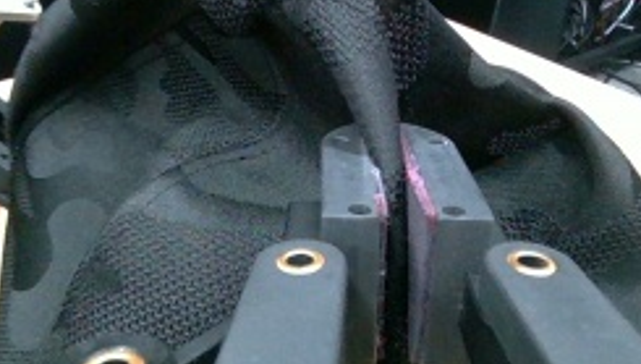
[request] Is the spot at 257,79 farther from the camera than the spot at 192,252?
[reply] yes
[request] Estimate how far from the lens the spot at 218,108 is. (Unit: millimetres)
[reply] 134 mm
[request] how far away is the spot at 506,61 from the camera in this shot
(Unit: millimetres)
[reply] 550 mm
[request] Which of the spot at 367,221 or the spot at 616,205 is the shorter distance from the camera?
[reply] the spot at 367,221
